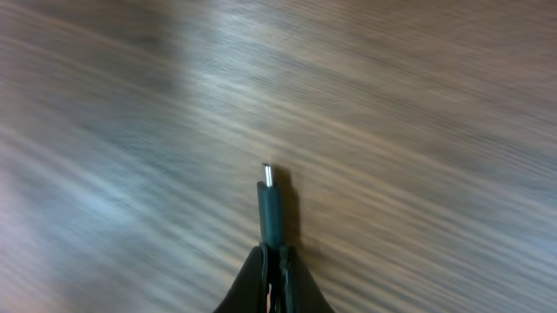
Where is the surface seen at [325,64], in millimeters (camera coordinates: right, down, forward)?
(16, -29, 90)

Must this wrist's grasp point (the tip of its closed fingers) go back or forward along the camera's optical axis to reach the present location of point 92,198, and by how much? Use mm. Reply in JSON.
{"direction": "forward", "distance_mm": 20}

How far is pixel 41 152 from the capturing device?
0.386 feet

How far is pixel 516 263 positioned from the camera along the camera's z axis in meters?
0.085

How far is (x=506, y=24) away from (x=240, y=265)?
113 millimetres

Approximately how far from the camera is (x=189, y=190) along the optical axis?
0.105 m

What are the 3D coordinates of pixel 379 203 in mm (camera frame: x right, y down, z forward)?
(34, 15, 91)

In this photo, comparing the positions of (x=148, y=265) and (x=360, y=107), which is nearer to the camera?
(x=360, y=107)

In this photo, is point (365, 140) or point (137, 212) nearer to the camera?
point (365, 140)

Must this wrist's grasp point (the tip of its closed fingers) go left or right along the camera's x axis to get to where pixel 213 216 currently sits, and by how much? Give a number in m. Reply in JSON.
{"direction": "left", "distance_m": 0.023}

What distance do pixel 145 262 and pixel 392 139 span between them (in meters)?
0.103

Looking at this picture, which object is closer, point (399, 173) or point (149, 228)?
point (399, 173)

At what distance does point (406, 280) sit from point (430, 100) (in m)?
0.058

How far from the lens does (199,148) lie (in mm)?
102

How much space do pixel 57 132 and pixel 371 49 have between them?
0.125 meters

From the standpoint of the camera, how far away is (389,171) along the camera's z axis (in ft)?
0.293

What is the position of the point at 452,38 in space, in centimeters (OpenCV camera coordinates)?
(5.2, -3.4, 8.2)

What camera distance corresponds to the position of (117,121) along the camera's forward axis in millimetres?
108

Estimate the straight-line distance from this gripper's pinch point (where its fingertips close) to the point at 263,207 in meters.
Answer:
0.018

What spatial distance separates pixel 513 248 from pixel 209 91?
10.9 cm

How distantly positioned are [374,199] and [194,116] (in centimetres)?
6.8

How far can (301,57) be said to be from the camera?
9.2cm

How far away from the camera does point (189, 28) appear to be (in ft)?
0.323

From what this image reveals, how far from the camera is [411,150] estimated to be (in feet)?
0.287

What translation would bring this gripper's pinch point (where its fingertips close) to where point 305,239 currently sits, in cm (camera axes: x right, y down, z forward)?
(1.1, -0.6, 0.3)
